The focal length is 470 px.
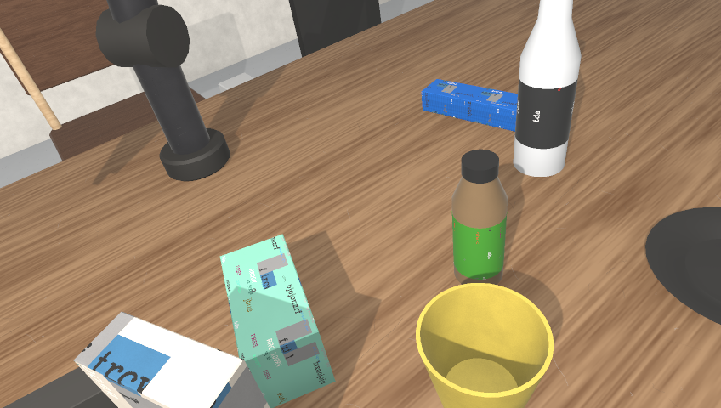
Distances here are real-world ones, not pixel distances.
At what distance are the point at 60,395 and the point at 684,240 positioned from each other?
1.846 ft

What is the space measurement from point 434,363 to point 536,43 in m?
0.33

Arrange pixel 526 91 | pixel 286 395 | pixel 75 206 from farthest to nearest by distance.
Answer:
pixel 75 206, pixel 526 91, pixel 286 395

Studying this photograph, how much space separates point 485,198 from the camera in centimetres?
38.6

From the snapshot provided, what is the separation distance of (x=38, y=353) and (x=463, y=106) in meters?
0.59

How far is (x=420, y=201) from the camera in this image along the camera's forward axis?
56.2 centimetres

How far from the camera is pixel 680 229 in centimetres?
45.6

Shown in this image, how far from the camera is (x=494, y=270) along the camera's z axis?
0.44m

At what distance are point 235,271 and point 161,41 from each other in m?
0.32

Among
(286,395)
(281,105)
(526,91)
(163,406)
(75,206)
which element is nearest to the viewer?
(163,406)

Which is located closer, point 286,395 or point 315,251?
point 286,395

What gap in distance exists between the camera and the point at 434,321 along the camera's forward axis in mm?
354

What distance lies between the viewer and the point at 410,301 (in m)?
0.45

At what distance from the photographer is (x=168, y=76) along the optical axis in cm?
59.6

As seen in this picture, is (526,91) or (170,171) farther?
(170,171)

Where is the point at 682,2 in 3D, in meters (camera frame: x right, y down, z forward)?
(0.613, -0.385, 0.901)

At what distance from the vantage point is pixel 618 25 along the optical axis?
863 mm

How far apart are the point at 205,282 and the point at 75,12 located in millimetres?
1262

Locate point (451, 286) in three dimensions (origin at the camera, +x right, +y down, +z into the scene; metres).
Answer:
(0.088, 0.080, 0.458)

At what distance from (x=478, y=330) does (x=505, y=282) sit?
0.09 m

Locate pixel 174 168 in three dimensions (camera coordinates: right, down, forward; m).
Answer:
(-0.258, -0.049, 0.655)

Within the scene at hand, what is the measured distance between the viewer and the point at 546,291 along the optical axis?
0.44 meters
